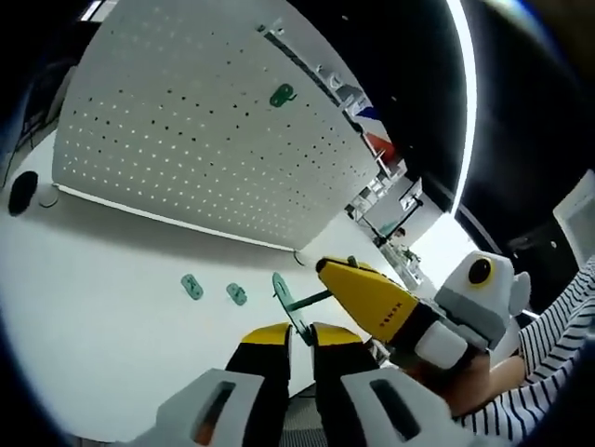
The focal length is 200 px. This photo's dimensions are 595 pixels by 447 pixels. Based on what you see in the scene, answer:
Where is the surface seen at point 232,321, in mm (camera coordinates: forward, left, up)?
(297, 113, -155)

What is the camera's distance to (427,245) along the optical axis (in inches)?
181.45

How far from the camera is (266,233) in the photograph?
1.670 ft

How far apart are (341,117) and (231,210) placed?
11.84 inches

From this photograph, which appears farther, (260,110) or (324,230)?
(324,230)

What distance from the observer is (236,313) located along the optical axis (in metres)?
0.316

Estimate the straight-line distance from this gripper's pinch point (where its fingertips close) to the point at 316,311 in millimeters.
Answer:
393

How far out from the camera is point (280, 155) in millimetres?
357

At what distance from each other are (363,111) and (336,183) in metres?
3.659

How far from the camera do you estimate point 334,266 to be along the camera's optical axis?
0.089 meters

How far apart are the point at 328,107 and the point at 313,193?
21.2 cm

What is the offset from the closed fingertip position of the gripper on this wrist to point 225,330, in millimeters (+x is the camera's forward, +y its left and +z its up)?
(150, 117, -110)

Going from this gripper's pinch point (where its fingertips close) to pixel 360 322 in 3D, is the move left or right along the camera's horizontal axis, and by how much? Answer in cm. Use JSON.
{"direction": "right", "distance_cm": 3.0}

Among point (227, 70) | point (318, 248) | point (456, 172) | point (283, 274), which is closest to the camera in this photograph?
point (227, 70)

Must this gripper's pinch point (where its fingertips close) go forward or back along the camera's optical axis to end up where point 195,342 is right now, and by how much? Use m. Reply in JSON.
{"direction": "forward", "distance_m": 0.097}

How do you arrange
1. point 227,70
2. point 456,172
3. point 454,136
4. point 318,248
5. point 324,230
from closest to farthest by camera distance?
point 227,70, point 318,248, point 324,230, point 454,136, point 456,172

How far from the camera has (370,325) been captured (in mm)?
79

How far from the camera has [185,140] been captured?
0.814ft

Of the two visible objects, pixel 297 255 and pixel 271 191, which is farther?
pixel 297 255

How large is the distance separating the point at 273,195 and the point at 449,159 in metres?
4.116

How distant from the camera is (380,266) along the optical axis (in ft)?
4.652

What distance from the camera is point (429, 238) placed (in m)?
4.633

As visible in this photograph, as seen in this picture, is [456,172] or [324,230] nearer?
[324,230]

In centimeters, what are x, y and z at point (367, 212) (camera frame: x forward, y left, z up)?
(525.4, -190.9, 49.6)

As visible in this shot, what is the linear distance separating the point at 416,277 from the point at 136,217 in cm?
436.8

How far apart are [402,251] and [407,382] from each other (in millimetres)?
4026

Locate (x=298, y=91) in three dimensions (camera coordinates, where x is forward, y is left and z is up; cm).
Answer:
(27.0, 0.1, 23.1)
